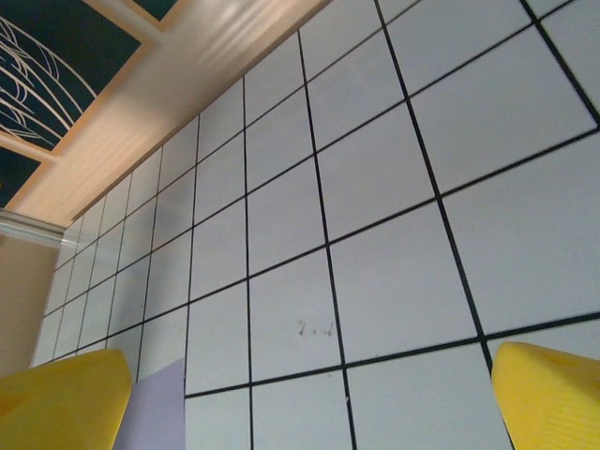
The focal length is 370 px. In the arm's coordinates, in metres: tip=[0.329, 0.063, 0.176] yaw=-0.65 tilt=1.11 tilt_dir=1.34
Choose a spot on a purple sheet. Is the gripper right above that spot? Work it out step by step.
Purple sheet: at (153, 426)
Going straight down, the gripper lands at: (496, 396)
Error right in the image: about -0.352 m
Error up in the image: about -0.010 m
Image right, in the arm's axes = (cos(yaw), sin(yaw)) = (cos(-0.65), sin(-0.65)) = (0.796, -0.605)
Image up, in the arm's axes = (-sin(yaw), cos(yaw)) = (0.605, 0.796)
Move = error right * image right + error up * image up = -0.352 * (0.796, -0.605) + (-0.010) * (0.605, 0.796) = (-0.286, 0.205) m
Target = tip + move = (0.329, 0.063) + (-0.286, 0.205) = (0.043, 0.268) m
Distance to move = sqrt((-0.286)^2 + 0.205^2) = 0.352 m
Lined up (within 0.02 m)? 0.352 >= 0.02, so no
